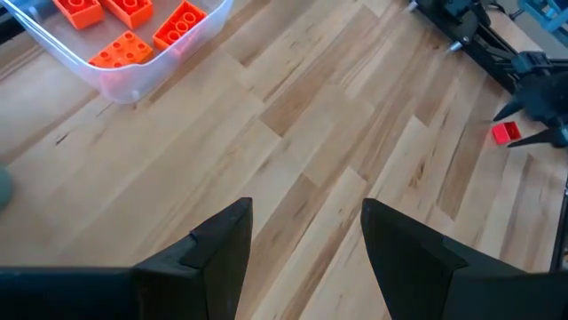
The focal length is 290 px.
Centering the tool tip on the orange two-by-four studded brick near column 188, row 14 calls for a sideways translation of 123 millimeters to the left.
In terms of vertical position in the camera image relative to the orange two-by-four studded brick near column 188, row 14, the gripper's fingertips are further down.
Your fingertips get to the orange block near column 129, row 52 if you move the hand 174 millimeters to the left, 62 millimeters up and 221 millimeters forward.
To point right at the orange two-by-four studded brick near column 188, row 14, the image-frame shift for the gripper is up.
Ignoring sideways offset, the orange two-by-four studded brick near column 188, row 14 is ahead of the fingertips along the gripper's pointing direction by 270 millimeters.
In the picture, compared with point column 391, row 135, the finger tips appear lower.
